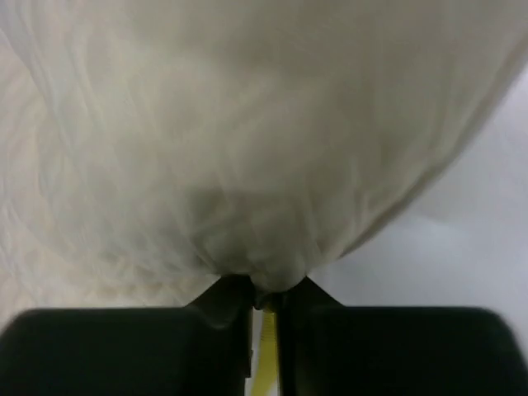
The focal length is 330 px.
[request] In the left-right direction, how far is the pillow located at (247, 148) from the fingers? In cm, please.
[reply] left by 0.6
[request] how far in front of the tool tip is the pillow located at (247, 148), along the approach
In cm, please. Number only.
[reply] 2.3
